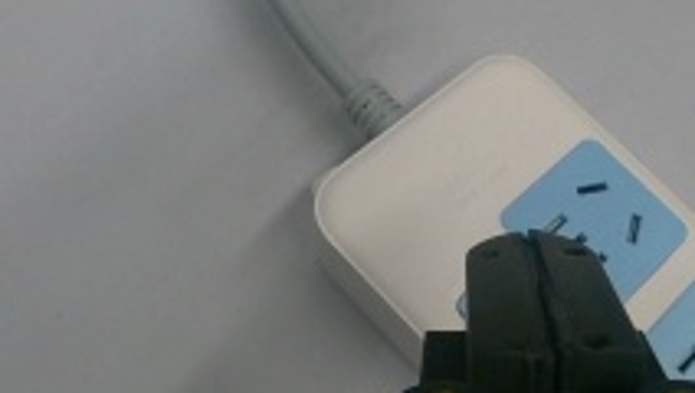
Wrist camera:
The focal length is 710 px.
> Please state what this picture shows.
The picture shows a white power strip with blue socket panels and a grey cable on a pale surface, with a dark gripper in the foreground.
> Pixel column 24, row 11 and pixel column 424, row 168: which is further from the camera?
Pixel column 24, row 11.
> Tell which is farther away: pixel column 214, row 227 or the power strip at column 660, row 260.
Pixel column 214, row 227.
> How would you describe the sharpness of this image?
Slightly blurry and soft.
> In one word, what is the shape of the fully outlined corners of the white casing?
Rounded
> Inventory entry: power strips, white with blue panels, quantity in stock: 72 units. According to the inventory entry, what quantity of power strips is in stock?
The quantity in stock is 72 units.
